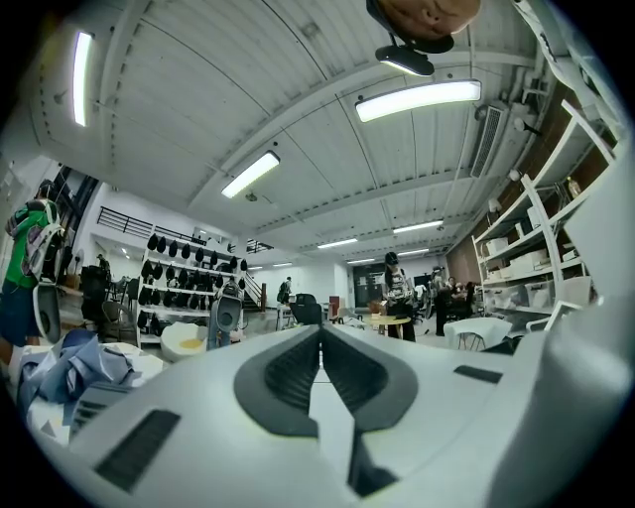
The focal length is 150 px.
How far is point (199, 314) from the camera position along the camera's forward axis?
2.12 metres

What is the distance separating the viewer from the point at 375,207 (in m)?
3.24

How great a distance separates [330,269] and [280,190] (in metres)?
3.05

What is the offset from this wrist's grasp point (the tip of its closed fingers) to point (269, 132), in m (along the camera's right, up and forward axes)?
(-0.574, 1.431, 1.270)

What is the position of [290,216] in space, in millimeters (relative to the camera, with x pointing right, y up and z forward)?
(-721, 916, 3611)

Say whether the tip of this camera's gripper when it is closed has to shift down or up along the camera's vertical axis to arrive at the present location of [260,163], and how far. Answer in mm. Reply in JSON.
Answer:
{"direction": "up", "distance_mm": 1169}

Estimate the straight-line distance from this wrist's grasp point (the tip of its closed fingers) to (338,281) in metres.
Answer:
4.88

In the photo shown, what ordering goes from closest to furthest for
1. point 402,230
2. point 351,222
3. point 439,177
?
point 439,177, point 402,230, point 351,222

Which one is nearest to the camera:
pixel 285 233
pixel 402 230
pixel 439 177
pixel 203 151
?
pixel 203 151

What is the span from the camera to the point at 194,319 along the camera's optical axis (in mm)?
2186

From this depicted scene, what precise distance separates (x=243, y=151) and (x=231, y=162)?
0.28 metres

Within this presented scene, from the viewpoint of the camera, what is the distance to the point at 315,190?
2726 mm

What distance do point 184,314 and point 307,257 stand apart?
3.98 metres

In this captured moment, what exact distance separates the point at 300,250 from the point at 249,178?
3.42m

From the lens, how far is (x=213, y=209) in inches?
122.27

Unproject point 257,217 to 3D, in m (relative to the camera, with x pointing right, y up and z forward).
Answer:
(-1.591, 0.926, 3.639)

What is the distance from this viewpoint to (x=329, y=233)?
4658mm

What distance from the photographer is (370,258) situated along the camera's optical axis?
486.0 centimetres

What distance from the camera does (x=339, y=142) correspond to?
1735 mm

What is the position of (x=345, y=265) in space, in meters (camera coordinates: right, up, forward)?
(0.925, -0.412, 5.194)

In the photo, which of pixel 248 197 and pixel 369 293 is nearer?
pixel 248 197

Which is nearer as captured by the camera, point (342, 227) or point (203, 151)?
point (203, 151)

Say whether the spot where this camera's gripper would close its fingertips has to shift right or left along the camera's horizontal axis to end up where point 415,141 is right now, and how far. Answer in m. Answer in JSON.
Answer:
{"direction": "right", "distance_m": 1.316}

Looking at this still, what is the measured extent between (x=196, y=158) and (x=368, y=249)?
5137mm

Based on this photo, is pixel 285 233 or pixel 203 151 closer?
pixel 203 151

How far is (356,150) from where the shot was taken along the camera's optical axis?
184.7 centimetres

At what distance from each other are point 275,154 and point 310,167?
2.426ft
